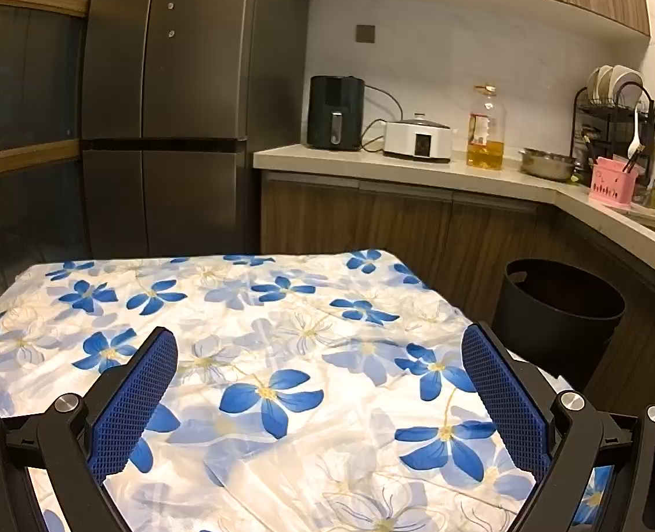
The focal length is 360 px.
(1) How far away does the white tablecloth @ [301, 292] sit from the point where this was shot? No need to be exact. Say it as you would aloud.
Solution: Five hundred sixty-one millimetres
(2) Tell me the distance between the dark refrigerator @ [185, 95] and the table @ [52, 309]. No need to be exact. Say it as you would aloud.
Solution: Seven hundred eighty-two millimetres
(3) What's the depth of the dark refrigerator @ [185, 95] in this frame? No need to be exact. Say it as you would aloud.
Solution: Nine hundred seventeen millimetres
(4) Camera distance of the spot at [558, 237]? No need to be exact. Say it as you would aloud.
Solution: Nine hundred twenty-seven millimetres
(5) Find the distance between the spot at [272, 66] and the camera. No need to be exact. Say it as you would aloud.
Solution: One thousand seventy-nine millimetres
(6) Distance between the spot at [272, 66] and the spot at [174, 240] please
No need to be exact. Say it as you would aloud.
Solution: Six hundred ninety millimetres
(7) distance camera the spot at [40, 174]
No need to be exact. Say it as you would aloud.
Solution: Nine hundred fifty-eight millimetres
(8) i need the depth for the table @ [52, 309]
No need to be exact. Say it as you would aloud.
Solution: Three hundred ninety-seven millimetres
